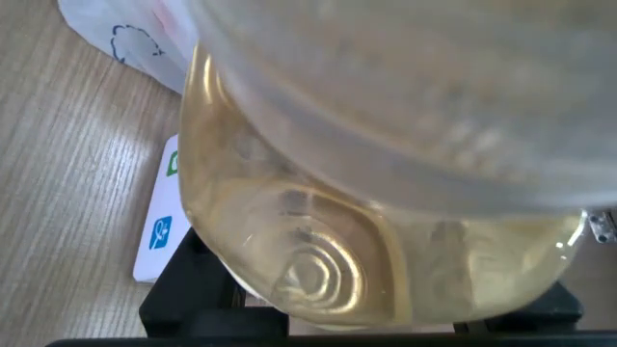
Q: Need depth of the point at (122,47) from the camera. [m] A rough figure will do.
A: 0.19 meters
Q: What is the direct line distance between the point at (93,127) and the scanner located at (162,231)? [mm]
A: 71 millimeters
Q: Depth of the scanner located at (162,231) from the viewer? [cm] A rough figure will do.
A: 16 centimeters
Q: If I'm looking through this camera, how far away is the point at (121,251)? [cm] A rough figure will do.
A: 17 centimeters
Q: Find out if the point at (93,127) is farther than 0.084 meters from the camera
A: yes
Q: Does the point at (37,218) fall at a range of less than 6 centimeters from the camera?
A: no
